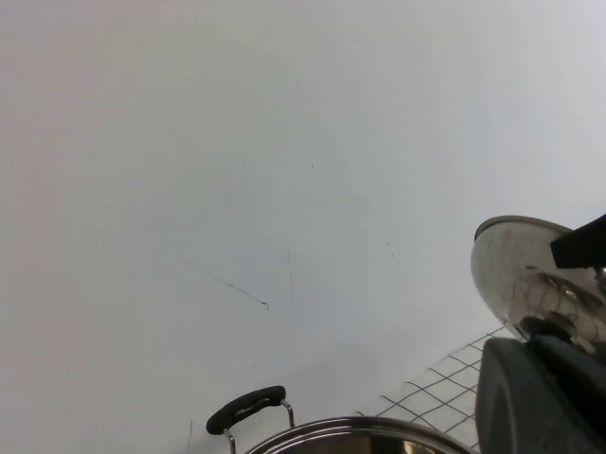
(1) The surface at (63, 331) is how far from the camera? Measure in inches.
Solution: ~20.9 in.
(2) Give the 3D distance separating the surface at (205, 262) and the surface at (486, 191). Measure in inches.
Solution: ~16.8 in.
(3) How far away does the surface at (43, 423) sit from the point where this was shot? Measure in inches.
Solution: ~20.9 in.
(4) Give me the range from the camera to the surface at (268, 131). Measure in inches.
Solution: ~23.2 in.
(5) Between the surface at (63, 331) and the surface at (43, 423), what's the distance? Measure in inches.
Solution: ~3.4 in.
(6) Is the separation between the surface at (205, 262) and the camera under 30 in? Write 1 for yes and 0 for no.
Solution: 1
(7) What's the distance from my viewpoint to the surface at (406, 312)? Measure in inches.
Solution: ~30.5 in.
